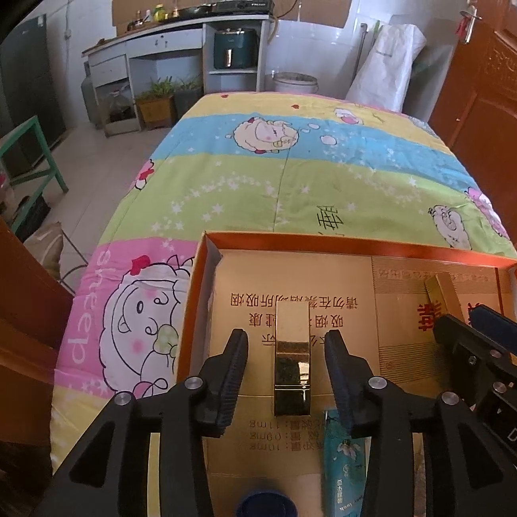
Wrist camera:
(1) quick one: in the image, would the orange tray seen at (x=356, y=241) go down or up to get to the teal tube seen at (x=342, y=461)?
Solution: down
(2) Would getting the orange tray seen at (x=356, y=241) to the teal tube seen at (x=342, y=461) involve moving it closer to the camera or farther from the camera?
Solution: closer
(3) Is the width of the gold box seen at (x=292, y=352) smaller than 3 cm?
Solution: yep
